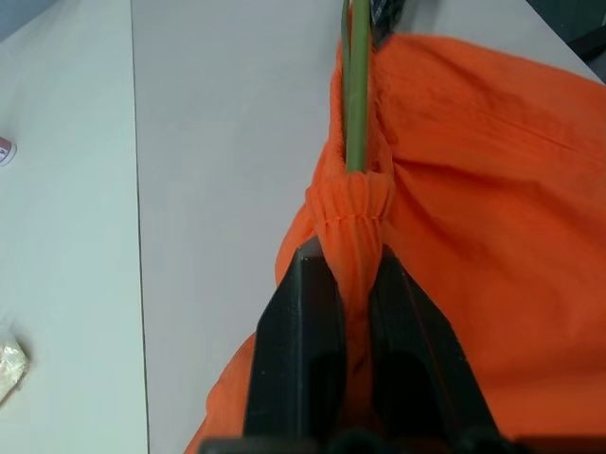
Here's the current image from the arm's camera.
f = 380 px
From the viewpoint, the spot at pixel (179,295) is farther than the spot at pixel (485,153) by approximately 10 centimeters.
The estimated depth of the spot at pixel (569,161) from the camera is 20 centimeters.
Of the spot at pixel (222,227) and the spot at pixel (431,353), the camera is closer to the spot at pixel (431,353).
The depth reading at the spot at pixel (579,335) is 17 centimeters.
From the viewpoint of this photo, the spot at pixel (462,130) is 22 centimeters away.
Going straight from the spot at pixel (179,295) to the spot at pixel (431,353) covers 28 centimeters.
